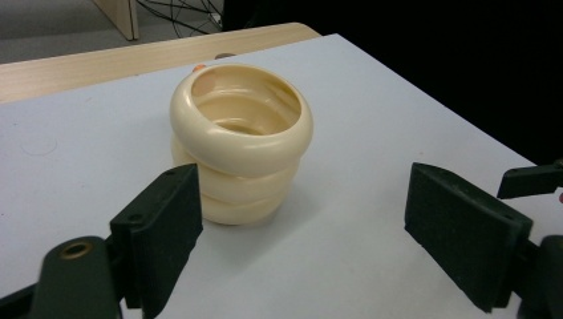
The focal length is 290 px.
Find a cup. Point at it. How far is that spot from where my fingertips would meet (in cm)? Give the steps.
Where the fingertips would meet: at (306, 178), depth ≈ 11.4 cm
Cup: at (241, 140), depth ≈ 17.9 cm
Ahead = object depth - fingertip depth = 17.9 - 11.4 = 6.5 cm
Right of the fingertips ≈ -3.5 cm
Down from the fingertips ≈ -2.0 cm
Straight-line distance = sqrt(ahead^2 + right^2 + down^2) = sqrt(6.5^2 + (-3.5)^2 + (-2.0)^2) = 7.6 cm
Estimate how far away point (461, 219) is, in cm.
7.5
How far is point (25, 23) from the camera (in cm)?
152.5
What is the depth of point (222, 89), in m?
0.240
